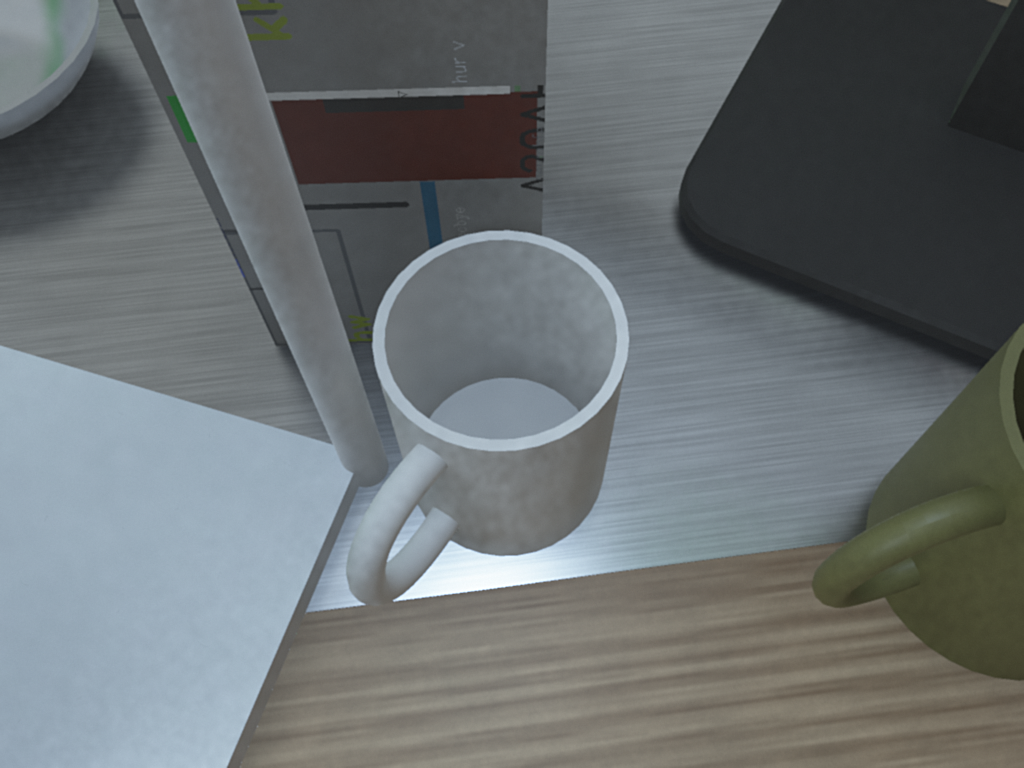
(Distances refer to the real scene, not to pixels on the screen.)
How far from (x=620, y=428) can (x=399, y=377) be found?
0.087 metres

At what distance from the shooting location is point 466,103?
22.8 cm

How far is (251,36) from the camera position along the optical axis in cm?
20.8

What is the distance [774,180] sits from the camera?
350mm

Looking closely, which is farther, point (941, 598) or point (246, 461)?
point (246, 461)

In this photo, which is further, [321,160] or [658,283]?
[658,283]

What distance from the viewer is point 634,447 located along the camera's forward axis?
1.018 feet

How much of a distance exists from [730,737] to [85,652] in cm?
18.9

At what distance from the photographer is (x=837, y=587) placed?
0.231 metres

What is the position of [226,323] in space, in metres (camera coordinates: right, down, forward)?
(-0.103, -0.022, 0.335)

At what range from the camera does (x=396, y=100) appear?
0.744ft

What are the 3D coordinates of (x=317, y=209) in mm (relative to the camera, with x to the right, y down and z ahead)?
(-55, -49, 263)

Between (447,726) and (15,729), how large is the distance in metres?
0.121

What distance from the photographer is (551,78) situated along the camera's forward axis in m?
0.390

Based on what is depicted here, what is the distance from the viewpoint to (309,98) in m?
0.225

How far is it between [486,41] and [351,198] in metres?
0.067

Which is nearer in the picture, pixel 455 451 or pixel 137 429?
pixel 455 451
